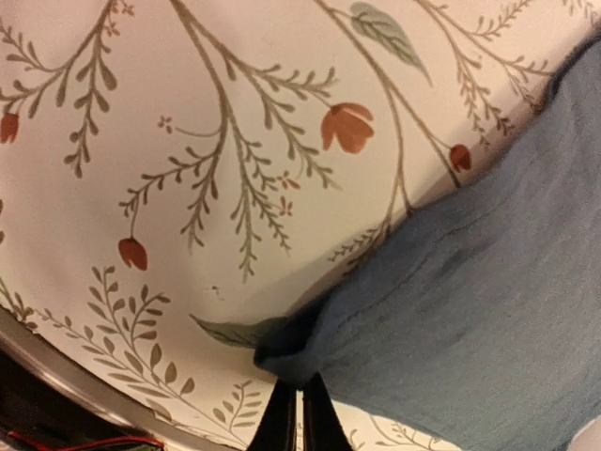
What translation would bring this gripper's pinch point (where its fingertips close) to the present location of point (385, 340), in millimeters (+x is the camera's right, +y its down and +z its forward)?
(28, -14, 1)

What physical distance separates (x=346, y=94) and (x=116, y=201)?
0.181 ft

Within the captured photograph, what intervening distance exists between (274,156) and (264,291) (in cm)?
3.5

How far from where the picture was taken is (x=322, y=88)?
0.062m

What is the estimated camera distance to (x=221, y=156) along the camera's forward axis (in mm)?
64

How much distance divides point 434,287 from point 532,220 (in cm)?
4.2

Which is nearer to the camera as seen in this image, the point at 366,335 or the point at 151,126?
the point at 151,126

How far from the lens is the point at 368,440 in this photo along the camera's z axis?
0.127 metres

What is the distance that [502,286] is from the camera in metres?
0.096

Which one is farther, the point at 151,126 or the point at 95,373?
the point at 95,373

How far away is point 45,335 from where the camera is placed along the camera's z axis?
7.4cm

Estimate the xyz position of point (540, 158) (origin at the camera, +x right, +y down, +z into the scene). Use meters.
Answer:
(0.073, -0.019, 0.076)

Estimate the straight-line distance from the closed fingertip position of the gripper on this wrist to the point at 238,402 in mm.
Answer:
24

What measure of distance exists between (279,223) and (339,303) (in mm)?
29

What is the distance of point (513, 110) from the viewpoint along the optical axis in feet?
0.232

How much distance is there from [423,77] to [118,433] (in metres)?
0.158

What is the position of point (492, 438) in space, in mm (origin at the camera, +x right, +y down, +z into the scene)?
(150, 167, 175)

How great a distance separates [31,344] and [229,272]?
7.6cm

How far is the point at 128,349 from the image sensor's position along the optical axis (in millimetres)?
81

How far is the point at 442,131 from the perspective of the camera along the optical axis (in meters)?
0.070

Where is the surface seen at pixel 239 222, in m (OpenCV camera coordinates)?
(-0.013, 0.000, 0.071)

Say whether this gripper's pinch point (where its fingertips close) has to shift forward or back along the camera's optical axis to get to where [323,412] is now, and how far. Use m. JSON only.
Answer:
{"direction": "back", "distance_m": 0.025}

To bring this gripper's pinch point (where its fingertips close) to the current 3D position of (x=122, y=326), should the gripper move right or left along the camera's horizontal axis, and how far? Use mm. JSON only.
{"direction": "left", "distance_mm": 49}

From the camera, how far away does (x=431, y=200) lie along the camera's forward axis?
0.255ft

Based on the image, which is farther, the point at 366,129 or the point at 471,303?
the point at 471,303
